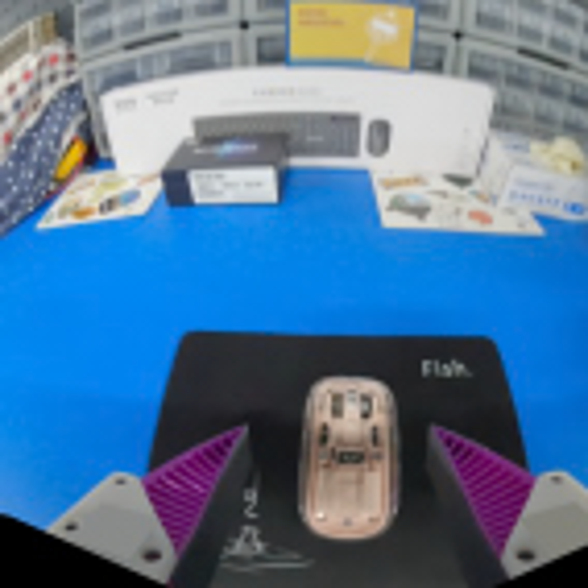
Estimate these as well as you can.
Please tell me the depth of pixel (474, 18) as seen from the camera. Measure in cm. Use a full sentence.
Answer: In camera coordinates, pixel (474, 18) has a depth of 33.5 cm.
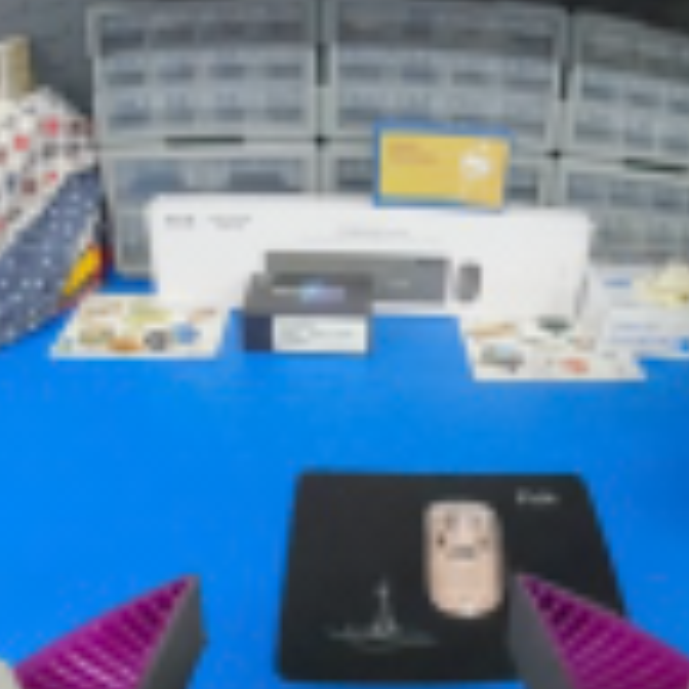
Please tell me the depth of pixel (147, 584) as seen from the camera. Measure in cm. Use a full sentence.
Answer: In camera coordinates, pixel (147, 584) has a depth of 44.1 cm.
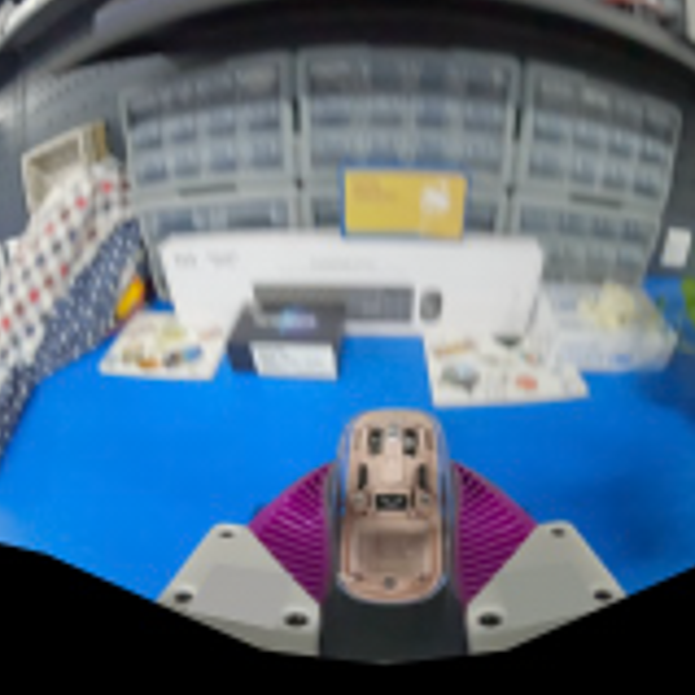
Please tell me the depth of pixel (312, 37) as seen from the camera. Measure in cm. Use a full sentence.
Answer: In camera coordinates, pixel (312, 37) has a depth of 46.9 cm.
